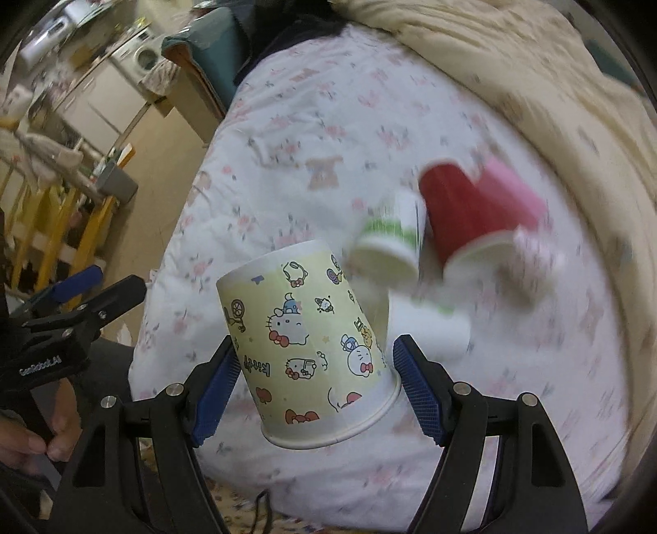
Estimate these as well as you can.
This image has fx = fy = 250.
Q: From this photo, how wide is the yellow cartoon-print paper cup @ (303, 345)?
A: 5.3cm.
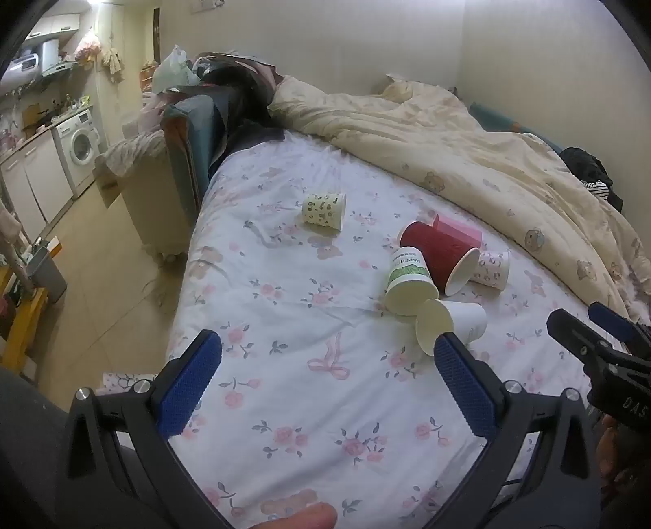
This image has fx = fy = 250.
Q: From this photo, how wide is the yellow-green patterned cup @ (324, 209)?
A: 7.6cm.
